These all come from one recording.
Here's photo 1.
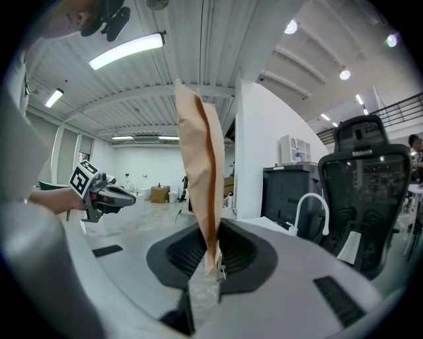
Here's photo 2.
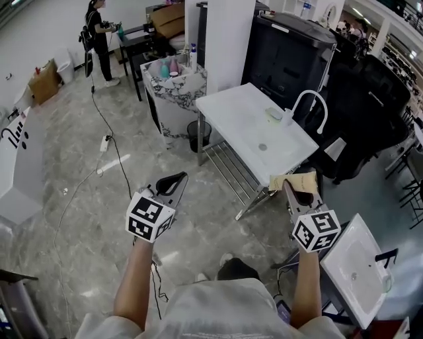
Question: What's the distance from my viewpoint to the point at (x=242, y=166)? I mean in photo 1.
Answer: I'd estimate 1.12 metres.

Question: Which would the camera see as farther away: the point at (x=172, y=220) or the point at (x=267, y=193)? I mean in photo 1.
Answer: The point at (x=172, y=220) is more distant.

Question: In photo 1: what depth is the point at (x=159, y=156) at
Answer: Depth: 4.24 metres.

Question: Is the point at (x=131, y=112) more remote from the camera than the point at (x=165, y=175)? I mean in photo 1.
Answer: No.

